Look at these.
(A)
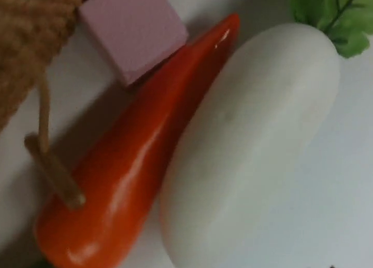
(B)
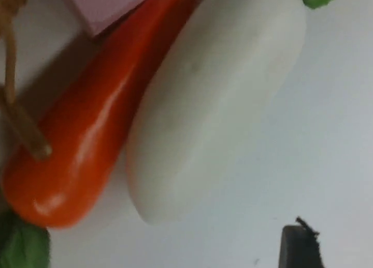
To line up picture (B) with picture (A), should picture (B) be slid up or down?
down
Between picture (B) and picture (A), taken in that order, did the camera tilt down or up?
up
